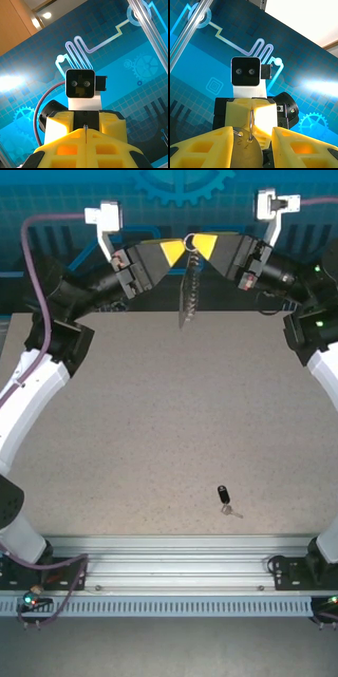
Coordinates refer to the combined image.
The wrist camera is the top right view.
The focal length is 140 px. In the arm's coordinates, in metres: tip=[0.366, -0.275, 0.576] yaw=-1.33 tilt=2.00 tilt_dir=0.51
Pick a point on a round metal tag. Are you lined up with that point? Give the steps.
Round metal tag: at (244, 151)
Going straight down, the gripper lands at: (238, 157)
Offset right in the image ≈ 0.002 m
Offset up in the image ≈ 0.005 m
Image right, in the arm's axes = (cos(yaw), sin(yaw)) = (cos(-1.33), sin(-1.33)) = (0.238, -0.971)
Image up, in the arm's axes = (-sin(yaw), cos(yaw)) = (0.971, 0.238)
Move = offset right * image right + offset up * image up = 0.002 * (0.238, -0.971) + 0.005 * (0.971, 0.238) = (0.005, -0.001) m
New position = tip + move = (0.366, -0.275) + (0.005, -0.001) = (0.371, -0.276) m
Length of the move = sqrt(0.005^2 + (-0.001)^2) = 0.005 m
Lined up (within 0.02 m)? 0.005 < 0.02, so yes
